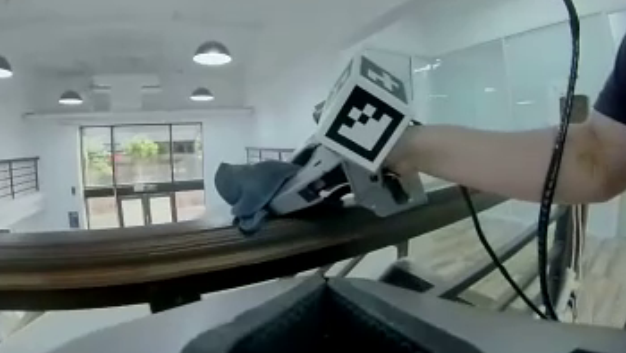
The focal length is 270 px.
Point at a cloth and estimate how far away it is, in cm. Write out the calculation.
Pixel: (260, 185)
Edge pixels: (222, 163), (270, 198)
Size in the image = √((270 − 222)² + (198 − 163)²) = 59 px
Physical size ≈ 7.2 cm
Depth = focal length × physical size / size in the image = 270 × 7.2 / 59 = 32.9 cm
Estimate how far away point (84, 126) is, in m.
5.27
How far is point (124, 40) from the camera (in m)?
3.74
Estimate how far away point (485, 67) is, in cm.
313.6
